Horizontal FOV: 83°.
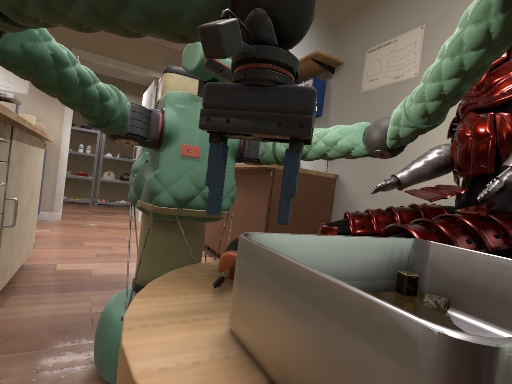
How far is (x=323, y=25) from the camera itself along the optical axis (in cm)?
250.7

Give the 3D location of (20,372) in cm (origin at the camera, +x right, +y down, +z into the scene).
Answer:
(-78.7, 60.3, 96.7)

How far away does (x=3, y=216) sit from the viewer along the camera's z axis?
1.233 meters

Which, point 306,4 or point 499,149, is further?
point 499,149

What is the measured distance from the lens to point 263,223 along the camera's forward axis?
1.919 metres

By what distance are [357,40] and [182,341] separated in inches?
96.27

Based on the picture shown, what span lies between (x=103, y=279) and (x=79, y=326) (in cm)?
61.4

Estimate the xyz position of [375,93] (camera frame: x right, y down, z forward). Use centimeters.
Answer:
(80.3, -66.2, 194.5)

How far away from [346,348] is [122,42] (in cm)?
452.9

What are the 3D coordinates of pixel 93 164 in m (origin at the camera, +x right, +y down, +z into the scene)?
(-3.130, -0.530, 5.573)

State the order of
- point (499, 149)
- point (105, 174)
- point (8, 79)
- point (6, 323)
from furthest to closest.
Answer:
1. point (105, 174)
2. point (8, 79)
3. point (6, 323)
4. point (499, 149)

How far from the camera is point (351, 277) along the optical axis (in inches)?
9.36

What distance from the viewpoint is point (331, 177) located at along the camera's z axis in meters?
2.127

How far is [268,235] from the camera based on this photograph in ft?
0.644

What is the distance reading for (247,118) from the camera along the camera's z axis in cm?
27.7

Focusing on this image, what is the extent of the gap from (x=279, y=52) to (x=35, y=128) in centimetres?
163.1

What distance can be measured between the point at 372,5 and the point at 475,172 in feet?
5.865

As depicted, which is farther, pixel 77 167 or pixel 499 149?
pixel 77 167

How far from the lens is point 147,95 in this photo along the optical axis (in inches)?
176.97

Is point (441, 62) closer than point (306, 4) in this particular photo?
No

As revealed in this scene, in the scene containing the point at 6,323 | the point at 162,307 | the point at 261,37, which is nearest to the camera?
the point at 162,307

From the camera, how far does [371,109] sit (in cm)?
196.1

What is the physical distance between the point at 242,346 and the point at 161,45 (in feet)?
14.938
